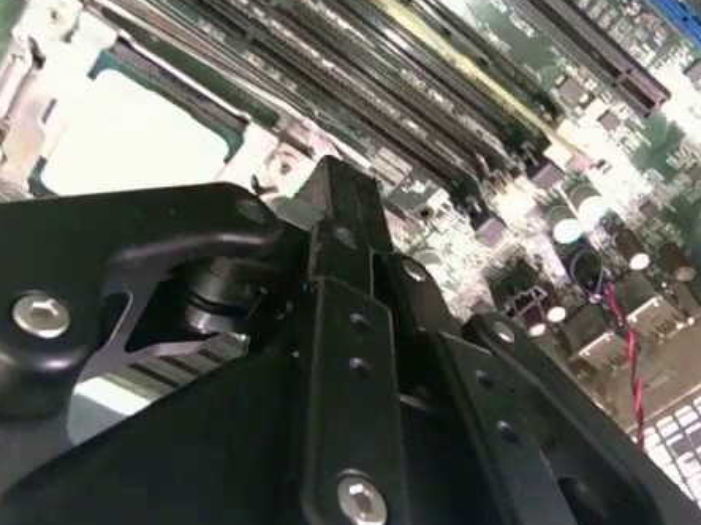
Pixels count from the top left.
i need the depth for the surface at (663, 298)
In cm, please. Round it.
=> Approximately 20 centimetres
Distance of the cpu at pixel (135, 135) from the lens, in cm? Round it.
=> Approximately 16 centimetres
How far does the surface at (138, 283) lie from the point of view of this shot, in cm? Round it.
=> Approximately 9 centimetres
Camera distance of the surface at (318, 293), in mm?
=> Approximately 95 millimetres
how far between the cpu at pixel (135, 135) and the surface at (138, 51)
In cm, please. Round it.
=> Approximately 2 centimetres
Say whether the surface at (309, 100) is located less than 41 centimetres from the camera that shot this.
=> Yes
